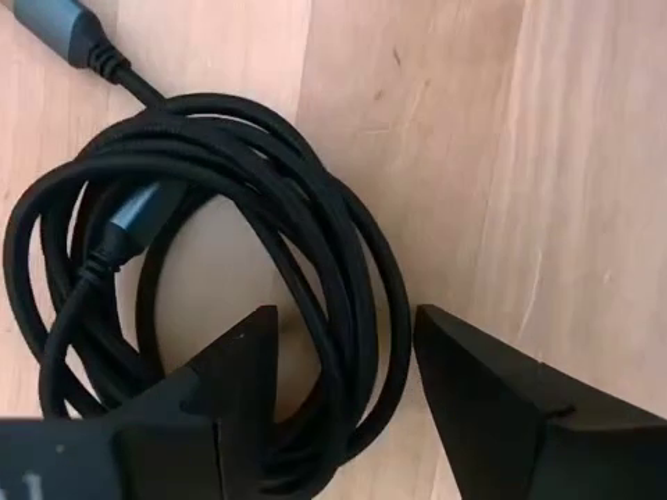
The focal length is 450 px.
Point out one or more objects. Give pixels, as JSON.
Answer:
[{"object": "black USB-C cable", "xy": [203, 264]}]

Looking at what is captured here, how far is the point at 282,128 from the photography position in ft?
0.314

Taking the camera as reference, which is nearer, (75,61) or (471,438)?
(471,438)

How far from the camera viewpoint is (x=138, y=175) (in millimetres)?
92

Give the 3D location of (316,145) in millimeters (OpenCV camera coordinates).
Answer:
(-4, -25, 108)

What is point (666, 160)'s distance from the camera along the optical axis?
0.107 metres

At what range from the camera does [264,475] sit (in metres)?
0.100

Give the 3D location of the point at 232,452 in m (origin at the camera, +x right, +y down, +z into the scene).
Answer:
(-0.015, 0.030, 0.066)

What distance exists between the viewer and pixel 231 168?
92 millimetres

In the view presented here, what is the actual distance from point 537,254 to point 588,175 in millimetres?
21

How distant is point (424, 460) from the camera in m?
0.116

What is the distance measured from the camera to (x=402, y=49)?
106mm

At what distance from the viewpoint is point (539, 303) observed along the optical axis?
0.111 meters

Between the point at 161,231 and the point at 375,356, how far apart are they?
59mm

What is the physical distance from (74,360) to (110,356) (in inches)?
0.85

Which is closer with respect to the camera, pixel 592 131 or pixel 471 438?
pixel 471 438

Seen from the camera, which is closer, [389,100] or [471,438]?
[471,438]

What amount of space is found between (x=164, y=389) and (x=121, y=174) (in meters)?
0.048
